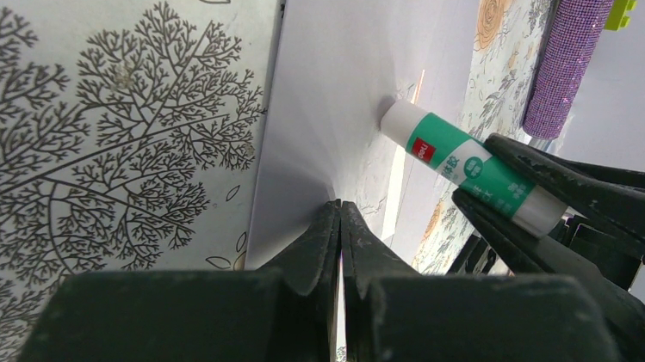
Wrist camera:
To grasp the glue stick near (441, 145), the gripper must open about 1.6 cm.
